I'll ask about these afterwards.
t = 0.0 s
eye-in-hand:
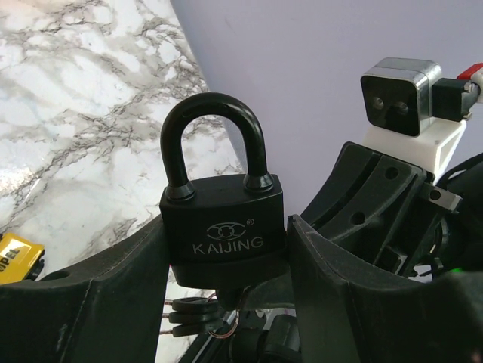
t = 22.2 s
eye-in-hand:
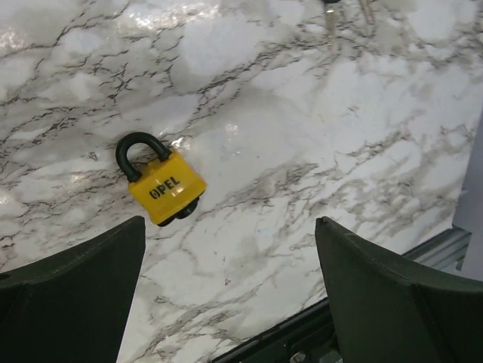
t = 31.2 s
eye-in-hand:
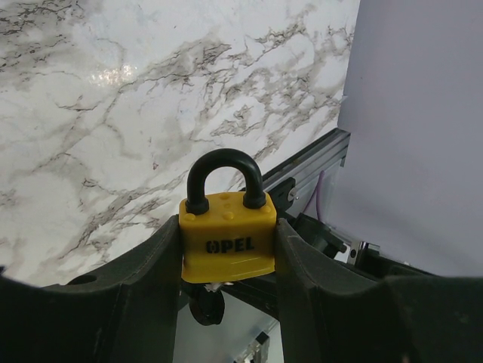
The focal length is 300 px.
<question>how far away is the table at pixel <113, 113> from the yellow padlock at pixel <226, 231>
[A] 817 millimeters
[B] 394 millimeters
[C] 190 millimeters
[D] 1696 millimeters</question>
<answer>C</answer>
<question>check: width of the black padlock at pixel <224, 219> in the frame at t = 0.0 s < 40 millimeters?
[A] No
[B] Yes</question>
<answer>A</answer>
